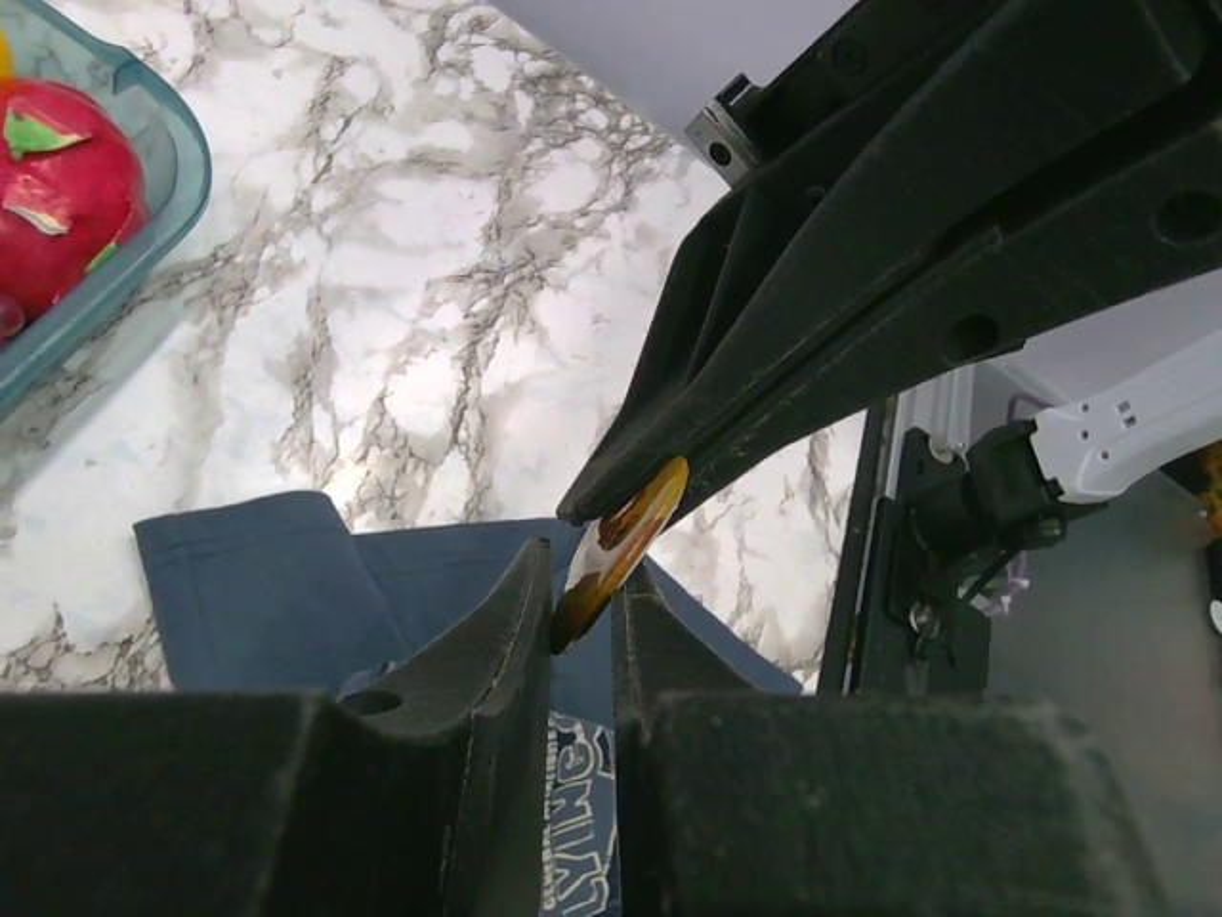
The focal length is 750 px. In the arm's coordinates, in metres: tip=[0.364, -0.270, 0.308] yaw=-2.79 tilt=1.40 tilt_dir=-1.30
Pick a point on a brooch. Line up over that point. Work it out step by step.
Brooch: at (615, 551)
Where the gripper would land: (584, 561)
Offset right in the image ~ -0.003 m
Offset up in the image ~ -0.005 m
Image right, in the arm's axes = (cos(yaw), sin(yaw)) = (cos(-2.79), sin(-2.79)) = (-0.939, -0.344)
Image up, in the arm's axes = (-sin(yaw), cos(yaw)) = (0.344, -0.939)
Move = offset right * image right + offset up * image up = -0.003 * (-0.939, -0.344) + (-0.005) * (0.344, -0.939) = (0.001, 0.006) m
Goal = tip + move = (0.364, -0.270) + (0.001, 0.006) = (0.365, -0.264) m
Distance to move = sqrt(0.001**2 + 0.006**2) = 0.006 m
Lined up before the move (within 0.02 m)? 0.006 < 0.02, so yes
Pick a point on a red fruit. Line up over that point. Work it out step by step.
Red fruit: at (56, 184)
Where the gripper would land: (584, 561)
Offset right in the image ~ -0.180 m
Offset up in the image ~ 0.214 m
Image right, in the arm's axes = (cos(yaw), sin(yaw)) = (cos(-2.79), sin(-2.79)) = (-0.939, -0.344)
Image up, in the arm's axes = (-sin(yaw), cos(yaw)) = (0.344, -0.939)
Move = offset right * image right + offset up * image up = -0.180 * (-0.939, -0.344) + 0.214 * (0.344, -0.939) = (0.243, -0.139) m
Goal = tip + move = (0.364, -0.270) + (0.243, -0.139) = (0.607, -0.409) m
Distance to move = sqrt(0.243**2 + (-0.139)**2) = 0.280 m
Lined up before the move (within 0.02 m)? 0.280 >= 0.02, so no
